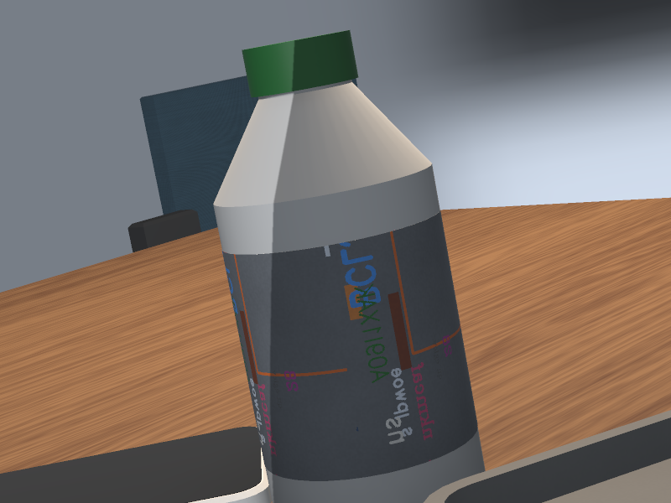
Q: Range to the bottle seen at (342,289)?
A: 37.0 cm
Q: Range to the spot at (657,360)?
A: 49.5 cm
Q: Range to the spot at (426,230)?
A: 38.1 cm
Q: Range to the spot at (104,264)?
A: 100.3 cm
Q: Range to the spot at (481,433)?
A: 44.8 cm
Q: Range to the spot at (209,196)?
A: 333.2 cm
